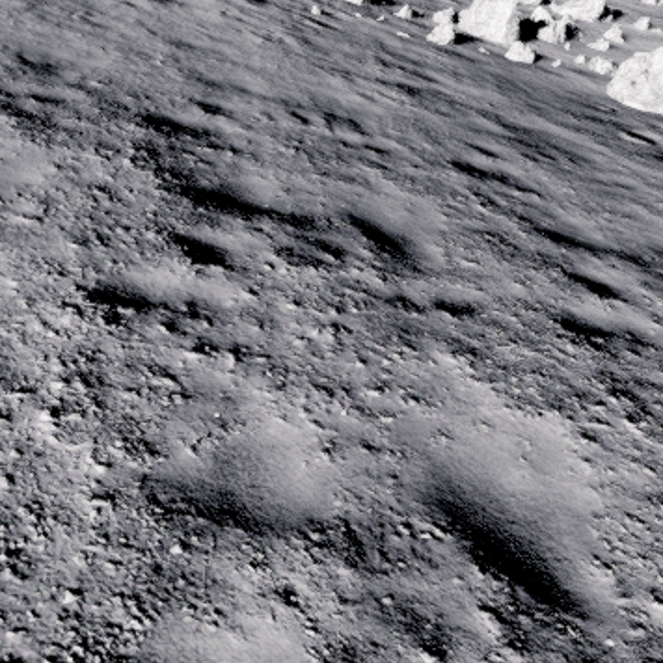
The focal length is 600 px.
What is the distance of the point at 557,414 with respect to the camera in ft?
14.6

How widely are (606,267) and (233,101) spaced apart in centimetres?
587

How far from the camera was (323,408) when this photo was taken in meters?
4.16

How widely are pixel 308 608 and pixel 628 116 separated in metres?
14.4

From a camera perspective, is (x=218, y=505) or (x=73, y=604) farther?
(x=218, y=505)

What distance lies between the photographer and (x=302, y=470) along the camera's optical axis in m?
3.65

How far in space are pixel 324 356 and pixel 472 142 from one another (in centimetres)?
673

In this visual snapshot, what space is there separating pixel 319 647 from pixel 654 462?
291cm

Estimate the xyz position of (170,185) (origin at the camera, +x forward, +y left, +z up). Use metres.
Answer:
(6.84, 1.61, 1.44)

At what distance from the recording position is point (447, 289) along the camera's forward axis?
19.3 ft

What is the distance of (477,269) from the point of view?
6344 mm

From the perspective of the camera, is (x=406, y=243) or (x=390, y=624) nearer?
(x=390, y=624)

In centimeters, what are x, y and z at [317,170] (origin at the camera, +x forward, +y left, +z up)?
(792, 11, 192)

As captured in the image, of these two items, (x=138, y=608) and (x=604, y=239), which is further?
(x=604, y=239)

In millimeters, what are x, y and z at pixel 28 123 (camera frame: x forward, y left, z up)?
(7588, 3240, 2170)

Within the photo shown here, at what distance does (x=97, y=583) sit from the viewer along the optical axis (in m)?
2.89

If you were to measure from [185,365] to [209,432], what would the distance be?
2.30ft

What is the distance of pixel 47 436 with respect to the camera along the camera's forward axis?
3.66 metres

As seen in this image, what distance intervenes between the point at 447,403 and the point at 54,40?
9169mm

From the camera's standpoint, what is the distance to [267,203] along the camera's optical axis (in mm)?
6849

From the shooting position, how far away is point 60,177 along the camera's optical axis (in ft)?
21.6

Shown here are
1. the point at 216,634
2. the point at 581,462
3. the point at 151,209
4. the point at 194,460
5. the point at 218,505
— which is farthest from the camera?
the point at 151,209

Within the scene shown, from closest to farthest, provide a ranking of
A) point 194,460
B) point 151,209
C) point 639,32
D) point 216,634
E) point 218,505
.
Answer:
point 216,634 < point 218,505 < point 194,460 < point 151,209 < point 639,32
